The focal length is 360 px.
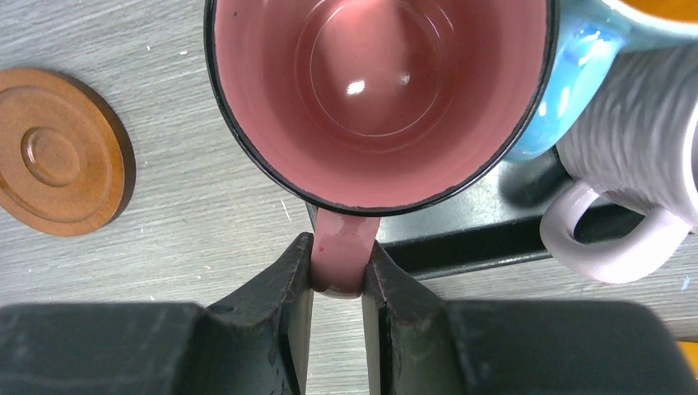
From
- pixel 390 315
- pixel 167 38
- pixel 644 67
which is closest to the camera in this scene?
pixel 390 315

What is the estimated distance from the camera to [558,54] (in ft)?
0.315

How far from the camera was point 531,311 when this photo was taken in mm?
34

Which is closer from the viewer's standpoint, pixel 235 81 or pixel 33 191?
pixel 235 81

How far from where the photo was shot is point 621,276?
0.465 feet

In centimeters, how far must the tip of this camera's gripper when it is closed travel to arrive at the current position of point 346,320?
12.2

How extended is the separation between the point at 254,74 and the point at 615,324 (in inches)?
3.99

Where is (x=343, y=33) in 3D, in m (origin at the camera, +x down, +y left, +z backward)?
(-0.063, 0.000, -0.132)

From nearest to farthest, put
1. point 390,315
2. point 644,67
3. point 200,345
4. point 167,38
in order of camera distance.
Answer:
point 200,345
point 390,315
point 644,67
point 167,38

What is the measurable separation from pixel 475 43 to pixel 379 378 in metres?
0.101

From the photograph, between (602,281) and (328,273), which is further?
(602,281)

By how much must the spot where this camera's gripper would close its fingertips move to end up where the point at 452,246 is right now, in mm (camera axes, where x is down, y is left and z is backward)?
(9, -69, -67)

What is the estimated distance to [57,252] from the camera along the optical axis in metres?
0.262

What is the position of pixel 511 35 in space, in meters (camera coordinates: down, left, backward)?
(-0.045, -0.045, -0.095)

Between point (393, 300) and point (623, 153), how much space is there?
126 mm

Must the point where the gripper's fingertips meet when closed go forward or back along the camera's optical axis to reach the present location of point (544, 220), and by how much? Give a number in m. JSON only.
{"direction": "forward", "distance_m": 0.040}

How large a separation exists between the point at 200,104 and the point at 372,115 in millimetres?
128

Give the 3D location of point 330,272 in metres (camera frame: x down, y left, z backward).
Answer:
(0.023, 0.005, -0.115)

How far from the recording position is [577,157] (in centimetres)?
17.8

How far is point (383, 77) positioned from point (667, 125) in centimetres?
9.9

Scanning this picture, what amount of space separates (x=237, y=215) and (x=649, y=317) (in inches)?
8.92

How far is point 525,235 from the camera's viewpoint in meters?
0.207

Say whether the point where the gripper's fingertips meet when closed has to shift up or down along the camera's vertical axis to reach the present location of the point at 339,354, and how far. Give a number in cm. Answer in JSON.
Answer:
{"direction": "down", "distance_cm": 9.4}

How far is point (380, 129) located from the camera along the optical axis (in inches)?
5.51

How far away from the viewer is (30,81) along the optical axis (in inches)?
8.37

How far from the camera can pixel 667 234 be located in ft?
0.440

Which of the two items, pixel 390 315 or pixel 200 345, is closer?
pixel 200 345
